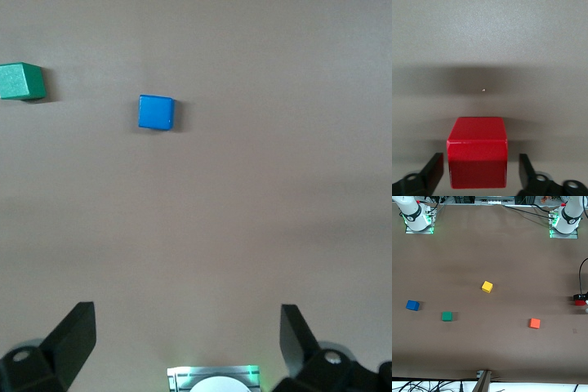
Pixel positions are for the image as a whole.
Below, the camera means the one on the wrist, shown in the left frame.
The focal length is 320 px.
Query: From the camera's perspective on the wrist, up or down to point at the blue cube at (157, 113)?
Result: up
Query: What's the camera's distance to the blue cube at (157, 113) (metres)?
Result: 0.49 m
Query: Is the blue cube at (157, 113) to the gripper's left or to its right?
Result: left
